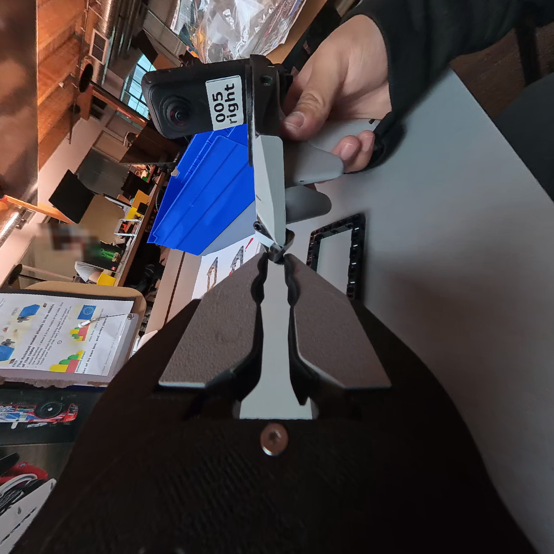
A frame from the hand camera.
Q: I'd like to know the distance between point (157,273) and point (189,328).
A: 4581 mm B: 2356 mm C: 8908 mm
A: B
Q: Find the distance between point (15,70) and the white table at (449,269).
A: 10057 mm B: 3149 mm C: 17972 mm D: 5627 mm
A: D
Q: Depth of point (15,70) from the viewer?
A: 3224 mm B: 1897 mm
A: A
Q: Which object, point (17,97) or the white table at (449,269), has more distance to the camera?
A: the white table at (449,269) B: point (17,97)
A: B
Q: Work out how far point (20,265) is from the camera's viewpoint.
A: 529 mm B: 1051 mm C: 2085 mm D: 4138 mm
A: D
